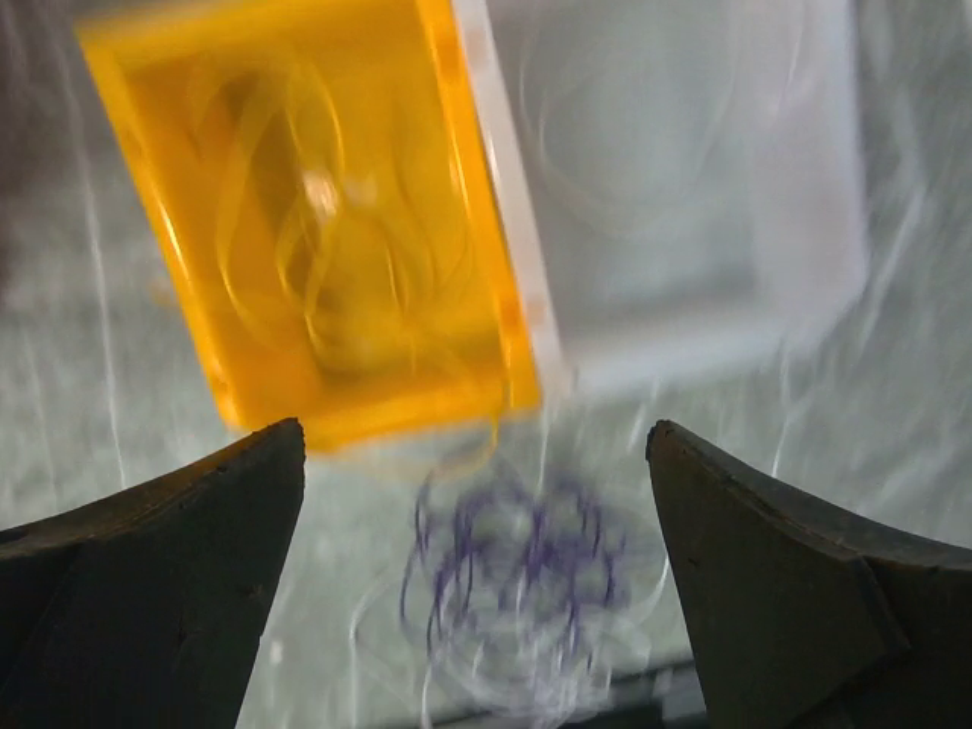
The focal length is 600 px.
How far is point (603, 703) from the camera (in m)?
0.362
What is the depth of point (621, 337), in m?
0.295
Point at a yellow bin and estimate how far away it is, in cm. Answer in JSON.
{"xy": [298, 135], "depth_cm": 26.7}
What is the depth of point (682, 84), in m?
0.261
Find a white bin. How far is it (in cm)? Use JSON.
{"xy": [670, 140], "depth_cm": 26.8}
